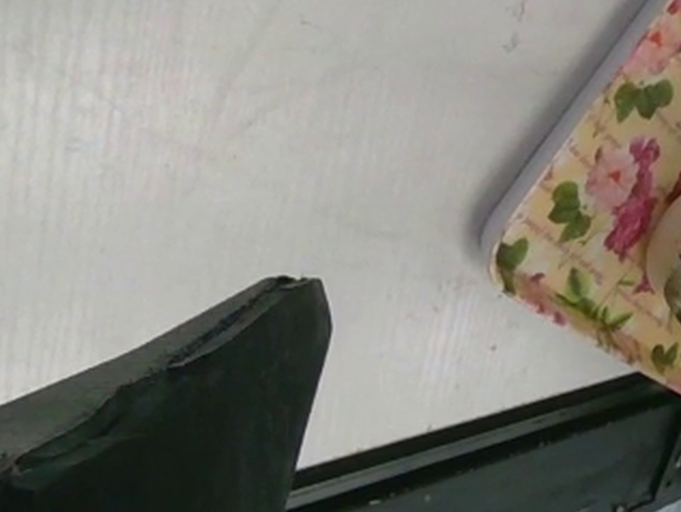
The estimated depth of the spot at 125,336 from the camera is 333 mm.
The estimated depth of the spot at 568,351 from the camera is 470 mm.
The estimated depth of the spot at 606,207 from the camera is 419 mm.
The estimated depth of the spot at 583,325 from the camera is 444 mm.
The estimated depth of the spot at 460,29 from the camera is 333 mm.
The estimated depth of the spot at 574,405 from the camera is 519 mm.
